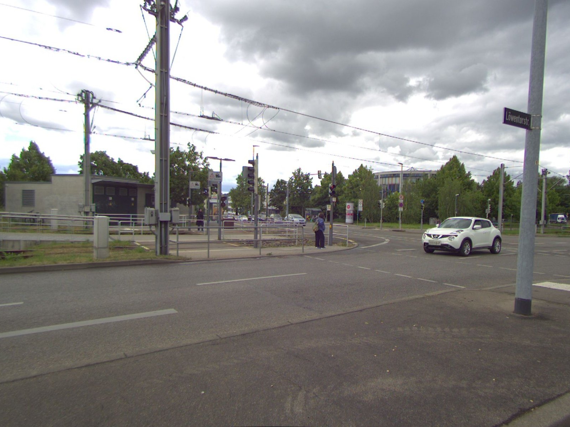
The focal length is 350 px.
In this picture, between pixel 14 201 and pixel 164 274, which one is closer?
pixel 164 274

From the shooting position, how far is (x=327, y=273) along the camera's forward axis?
875 centimetres

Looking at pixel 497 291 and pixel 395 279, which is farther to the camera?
pixel 395 279

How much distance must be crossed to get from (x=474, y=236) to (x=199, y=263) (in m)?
11.6

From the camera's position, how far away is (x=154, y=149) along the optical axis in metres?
10.9

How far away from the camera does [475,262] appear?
11.6 meters

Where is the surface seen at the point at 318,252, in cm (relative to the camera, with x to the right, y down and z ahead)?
(125, 139, 1317)

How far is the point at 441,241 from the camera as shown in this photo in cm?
1515

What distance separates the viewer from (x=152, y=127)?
10.8m

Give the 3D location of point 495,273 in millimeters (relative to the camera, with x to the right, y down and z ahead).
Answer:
(5426, 1489, 9221)

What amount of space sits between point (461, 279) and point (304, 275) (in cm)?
362

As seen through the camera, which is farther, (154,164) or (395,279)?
(154,164)

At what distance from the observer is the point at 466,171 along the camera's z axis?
66.9 meters

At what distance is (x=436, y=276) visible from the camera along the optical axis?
8.60 m

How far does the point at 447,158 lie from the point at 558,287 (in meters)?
67.4

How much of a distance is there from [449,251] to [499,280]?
273 inches

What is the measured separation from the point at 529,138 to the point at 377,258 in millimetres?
7357

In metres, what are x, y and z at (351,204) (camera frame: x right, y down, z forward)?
(12.44, -1.67, 66.08)

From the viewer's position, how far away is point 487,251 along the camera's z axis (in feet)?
49.9

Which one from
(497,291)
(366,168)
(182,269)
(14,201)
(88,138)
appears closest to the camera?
(497,291)

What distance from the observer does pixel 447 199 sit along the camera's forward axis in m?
55.4

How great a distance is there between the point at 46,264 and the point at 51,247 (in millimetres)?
4697

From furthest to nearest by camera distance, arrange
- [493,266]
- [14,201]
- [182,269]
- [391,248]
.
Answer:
1. [14,201]
2. [391,248]
3. [493,266]
4. [182,269]
